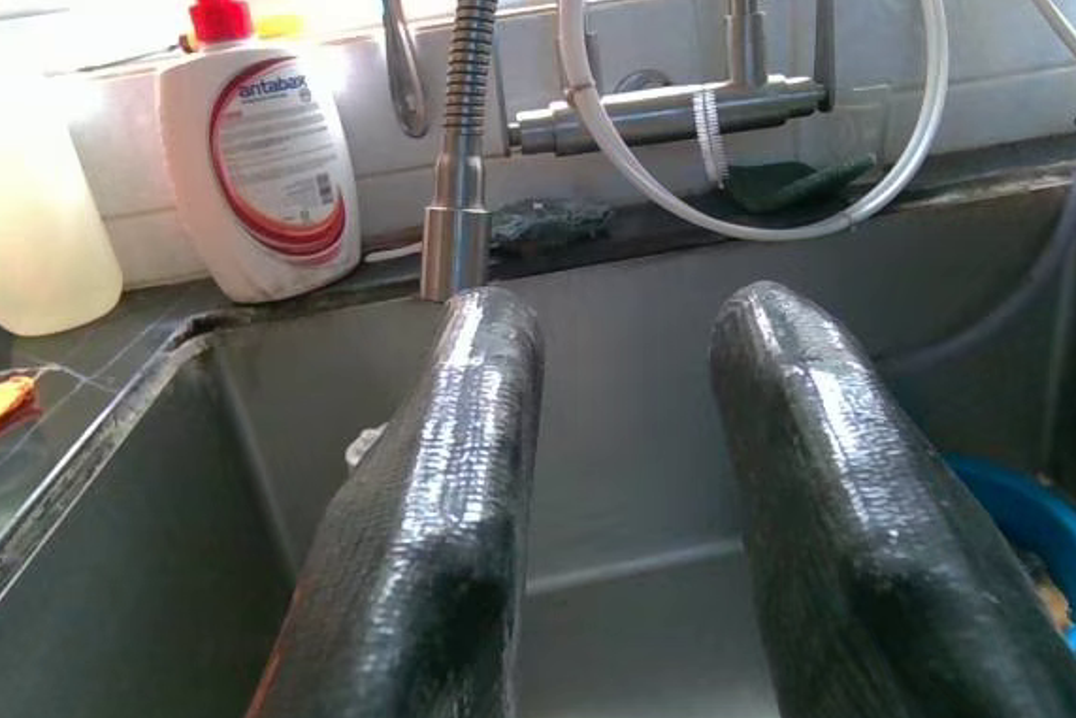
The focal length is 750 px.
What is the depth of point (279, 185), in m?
0.398
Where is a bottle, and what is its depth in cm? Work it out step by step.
Pixel: (251, 125)
Edges: (162, 129), (325, 90)
Apparent size = sqrt((325 - 162)**2 + (129 - 90)**2) = 168 px
Actual size ~ 8.5 cm
Distance = focal length * actual size / apparent size = 750 * 8.5 / 168 = 37.9 cm
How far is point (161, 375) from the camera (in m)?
0.356
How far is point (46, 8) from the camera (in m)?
0.481
